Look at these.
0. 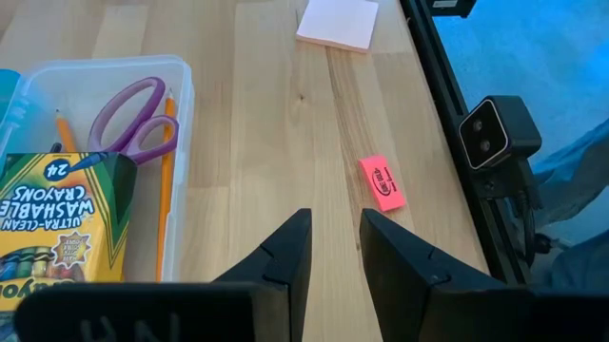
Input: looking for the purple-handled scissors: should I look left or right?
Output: left
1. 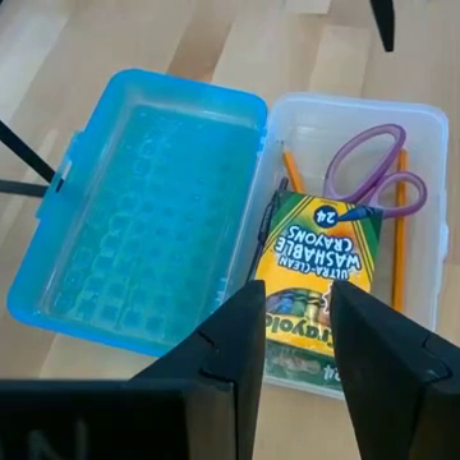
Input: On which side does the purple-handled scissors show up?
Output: right
